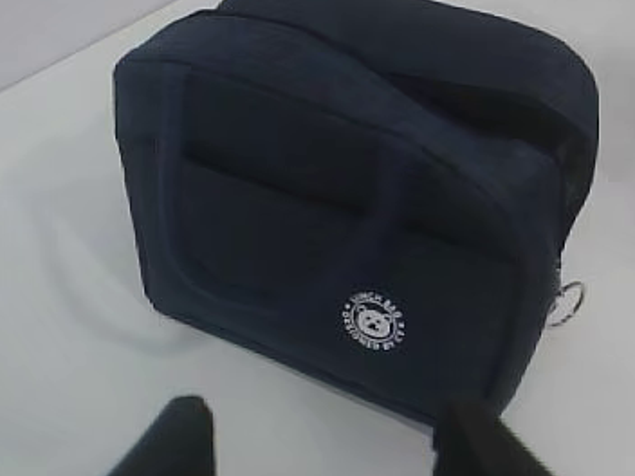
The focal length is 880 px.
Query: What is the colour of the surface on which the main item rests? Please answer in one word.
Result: White
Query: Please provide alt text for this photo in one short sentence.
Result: A dark navy lunch bag with a circular bear logo rests on a pale surface in front of a gripper.
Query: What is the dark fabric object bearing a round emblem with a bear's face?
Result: It is a lunch bag.
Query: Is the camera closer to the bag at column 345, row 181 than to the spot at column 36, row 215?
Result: yes
